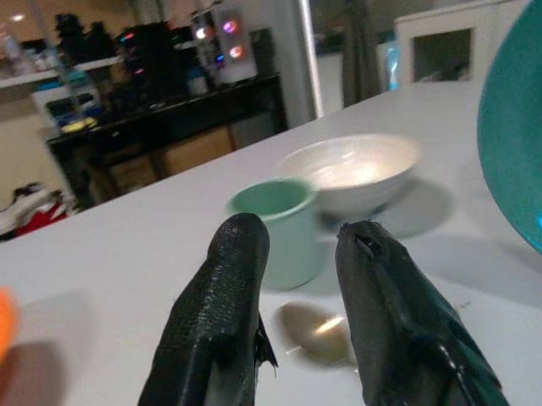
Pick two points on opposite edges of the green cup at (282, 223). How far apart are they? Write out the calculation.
Actual span ~ 10.8 cm
Edges: (263, 181), (309, 281)
Apparent span = sqrt((309 - 263)**2 + (281 - 181)**2) = 110 px
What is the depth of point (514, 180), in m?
0.25
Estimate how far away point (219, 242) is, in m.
0.08
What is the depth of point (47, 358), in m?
0.31
